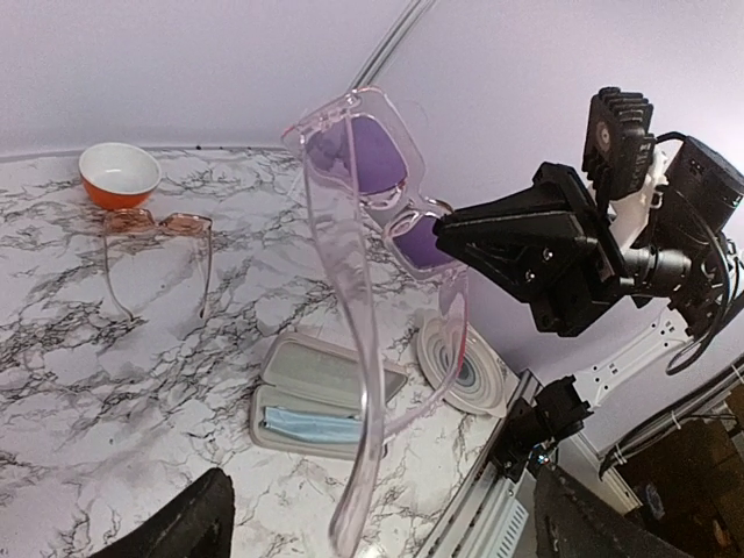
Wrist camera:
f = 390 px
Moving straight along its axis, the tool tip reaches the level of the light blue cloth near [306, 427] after 23.9cm.
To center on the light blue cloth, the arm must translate left.
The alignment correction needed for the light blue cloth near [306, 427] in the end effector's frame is 8.0cm to the left and 21.7cm down.
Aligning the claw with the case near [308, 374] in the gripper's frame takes 7.8cm to the left and 16.9cm down.
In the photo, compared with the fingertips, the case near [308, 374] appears higher.
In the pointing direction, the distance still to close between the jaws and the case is 27.1cm.
